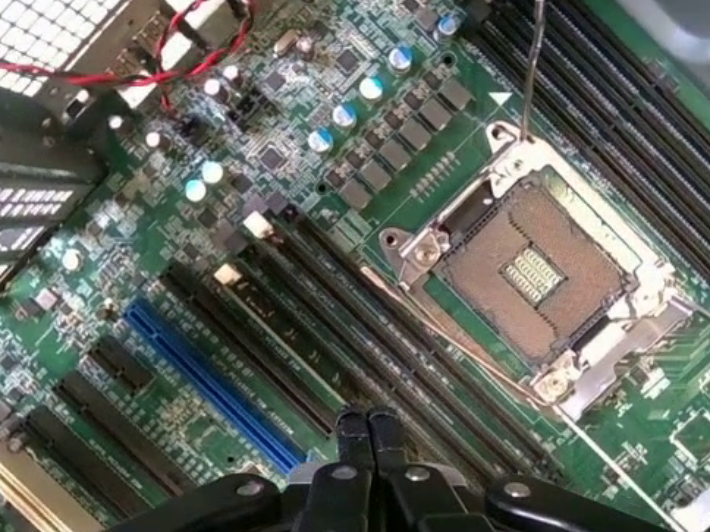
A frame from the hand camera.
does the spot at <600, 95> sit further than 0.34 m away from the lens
no

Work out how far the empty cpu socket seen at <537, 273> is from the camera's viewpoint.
0.222 m

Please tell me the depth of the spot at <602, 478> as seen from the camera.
0.230 m

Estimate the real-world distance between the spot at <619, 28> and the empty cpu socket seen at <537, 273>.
0.094 m

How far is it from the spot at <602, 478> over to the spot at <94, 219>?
0.222 m

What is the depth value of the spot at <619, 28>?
0.214 m

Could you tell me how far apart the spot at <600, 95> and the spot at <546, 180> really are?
0.037 m

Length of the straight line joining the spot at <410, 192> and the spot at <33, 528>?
0.202 m

